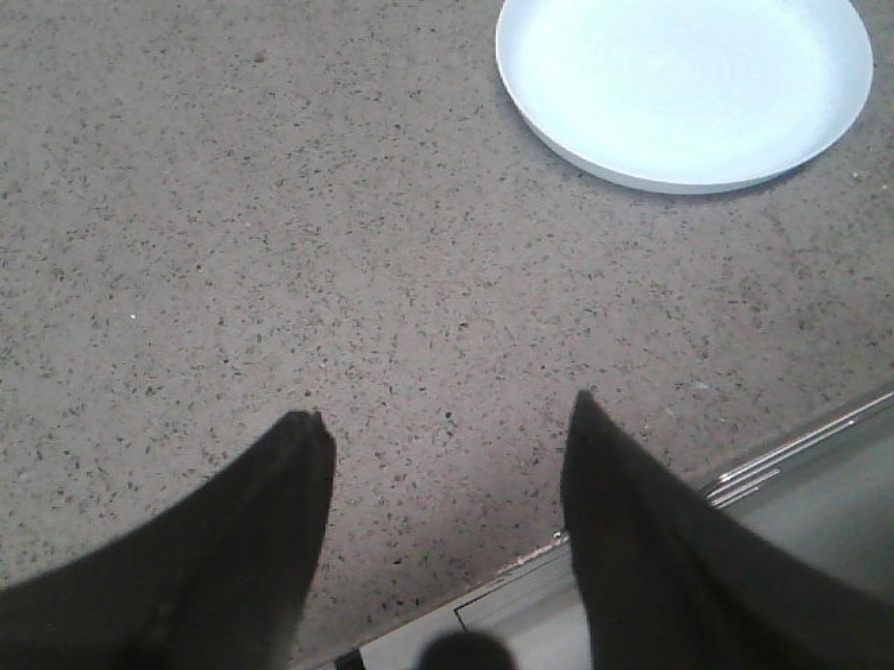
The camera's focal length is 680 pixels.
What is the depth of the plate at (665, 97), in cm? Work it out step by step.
Physical size ~ 16.5 cm
Edge pixels: (511, 97), (866, 97)
Apparent size = 866 - 511 = 355 px
Distance from the camera = focal length * physical size / apparent size = 680 * 16.5 / 355 = 31.6 cm
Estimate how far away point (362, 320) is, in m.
0.30
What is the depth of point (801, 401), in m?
0.28
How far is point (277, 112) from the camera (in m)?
0.36
